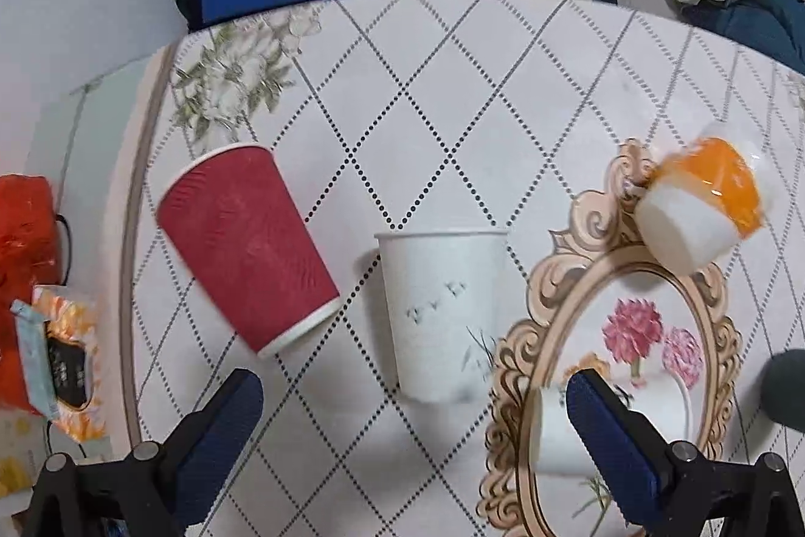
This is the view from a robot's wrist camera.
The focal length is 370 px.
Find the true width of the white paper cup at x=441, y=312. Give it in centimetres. 5.9 cm
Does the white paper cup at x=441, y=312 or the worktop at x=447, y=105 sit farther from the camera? The worktop
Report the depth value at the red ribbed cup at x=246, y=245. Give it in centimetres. 19.2 cm
